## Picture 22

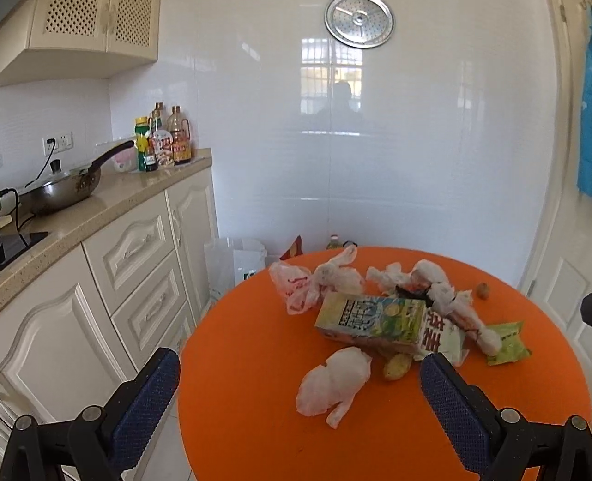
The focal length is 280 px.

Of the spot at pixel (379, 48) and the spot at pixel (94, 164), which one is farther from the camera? The spot at pixel (379, 48).
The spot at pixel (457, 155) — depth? Roughly 101cm.
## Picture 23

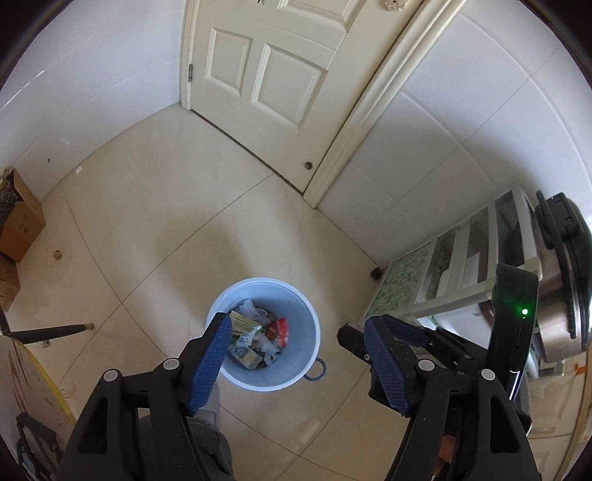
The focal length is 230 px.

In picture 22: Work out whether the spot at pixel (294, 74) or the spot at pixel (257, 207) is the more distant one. The spot at pixel (257, 207).
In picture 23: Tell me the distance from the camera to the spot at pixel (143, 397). Roughly 6cm.
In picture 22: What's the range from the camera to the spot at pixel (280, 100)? Roughly 108cm.
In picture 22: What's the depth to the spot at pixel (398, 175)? Roughly 112cm.
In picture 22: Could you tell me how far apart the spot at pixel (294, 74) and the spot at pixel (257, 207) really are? Roughly 63cm.
